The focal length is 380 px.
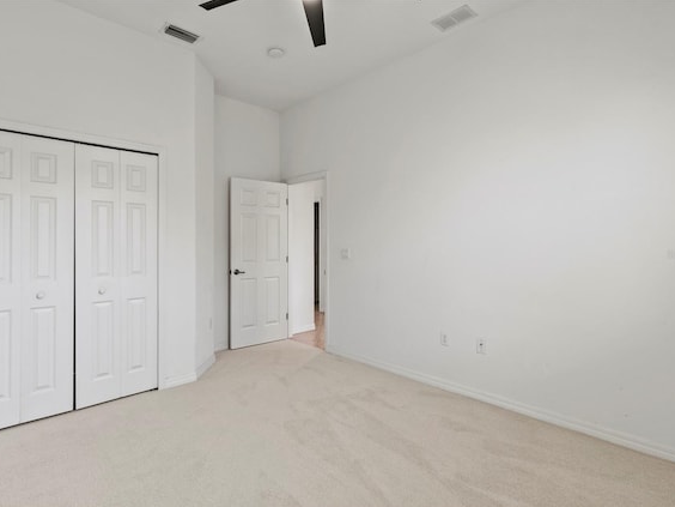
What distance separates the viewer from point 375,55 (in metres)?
3.66

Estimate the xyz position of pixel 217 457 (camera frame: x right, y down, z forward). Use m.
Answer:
(-0.71, 1.21, 2.26)

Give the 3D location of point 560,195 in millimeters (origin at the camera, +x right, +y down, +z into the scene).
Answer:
(1564, -403, 2750)

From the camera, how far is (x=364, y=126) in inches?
161

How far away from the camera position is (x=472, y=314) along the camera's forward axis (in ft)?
10.7

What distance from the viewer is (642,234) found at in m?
2.43

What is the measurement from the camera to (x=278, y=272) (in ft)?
16.4

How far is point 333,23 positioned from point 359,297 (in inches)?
101

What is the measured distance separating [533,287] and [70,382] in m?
3.54

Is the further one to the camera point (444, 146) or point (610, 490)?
point (444, 146)

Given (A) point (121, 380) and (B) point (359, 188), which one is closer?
(A) point (121, 380)

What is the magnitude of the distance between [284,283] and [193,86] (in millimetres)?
2548

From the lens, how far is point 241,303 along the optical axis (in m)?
4.64

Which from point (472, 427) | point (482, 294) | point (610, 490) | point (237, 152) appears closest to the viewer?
point (610, 490)

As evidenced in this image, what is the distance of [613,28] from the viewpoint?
2.52 meters

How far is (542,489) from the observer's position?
2.01 metres

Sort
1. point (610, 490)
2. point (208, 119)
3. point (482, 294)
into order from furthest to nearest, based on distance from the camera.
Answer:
point (208, 119), point (482, 294), point (610, 490)

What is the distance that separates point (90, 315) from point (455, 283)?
2979 millimetres

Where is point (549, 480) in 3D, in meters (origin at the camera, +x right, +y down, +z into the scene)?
(1.13, 1.21, 2.09)

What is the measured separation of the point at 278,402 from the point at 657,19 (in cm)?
360

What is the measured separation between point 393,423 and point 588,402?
131 cm

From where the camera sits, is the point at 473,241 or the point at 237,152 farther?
the point at 237,152

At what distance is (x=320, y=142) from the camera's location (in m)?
4.59
